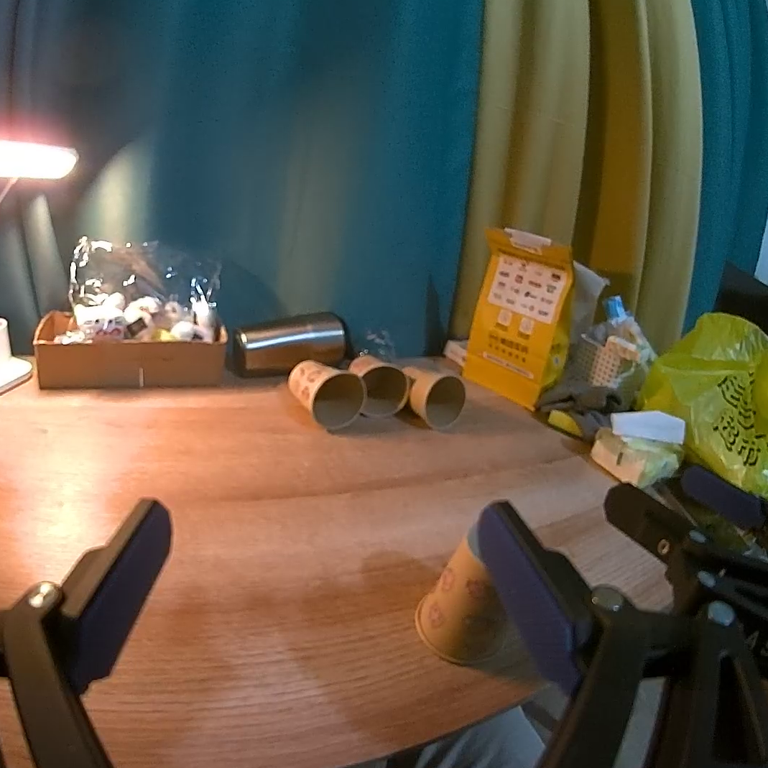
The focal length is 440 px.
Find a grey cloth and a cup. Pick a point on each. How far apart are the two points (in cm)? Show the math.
Grey cloth: at (588, 404), depth ≈ 54.9 cm
Cup: at (332, 394), depth ≈ 55.3 cm
Difference across the image ≈ 36.7 cm
Depth difference = 55.3 − 54.9 = 0.4 cm
Distance = √(difference across the image² + depth difference²) = √(36.7² + 0.4²) = 36.7 cm
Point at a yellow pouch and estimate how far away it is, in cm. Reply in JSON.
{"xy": [521, 329], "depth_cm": 62.9}
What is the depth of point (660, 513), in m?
0.126
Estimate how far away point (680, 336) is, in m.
0.783
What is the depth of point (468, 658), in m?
0.247
